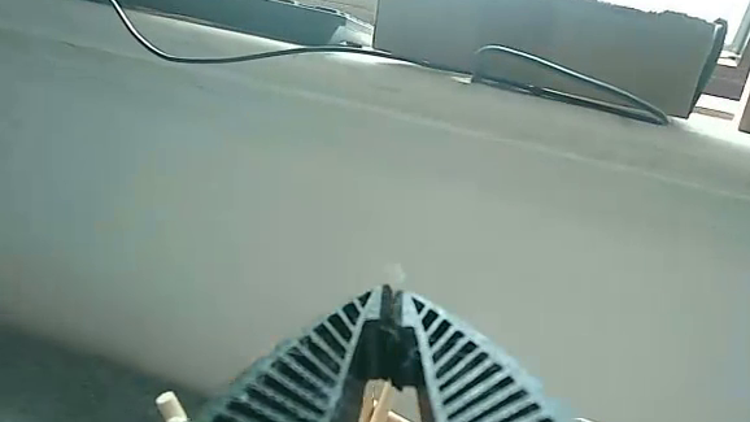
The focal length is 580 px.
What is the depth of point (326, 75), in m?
0.35
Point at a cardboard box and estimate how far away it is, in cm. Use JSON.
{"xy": [436, 17], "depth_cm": 33.1}
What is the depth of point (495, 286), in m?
0.38
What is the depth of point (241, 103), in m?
0.39
